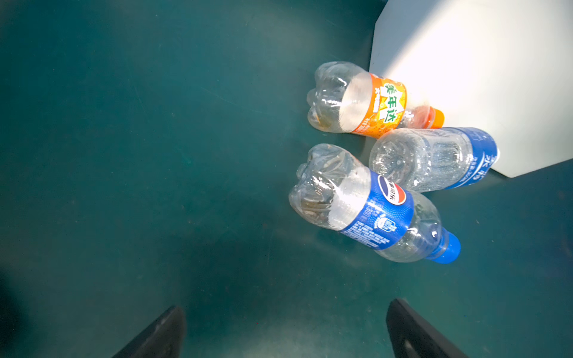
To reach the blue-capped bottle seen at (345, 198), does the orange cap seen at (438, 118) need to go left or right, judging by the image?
Left

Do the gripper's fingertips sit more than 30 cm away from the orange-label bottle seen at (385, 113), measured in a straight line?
No

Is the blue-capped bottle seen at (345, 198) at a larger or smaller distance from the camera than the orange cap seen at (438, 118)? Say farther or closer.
Closer

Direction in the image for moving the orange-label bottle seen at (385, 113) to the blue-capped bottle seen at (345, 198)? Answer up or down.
Down

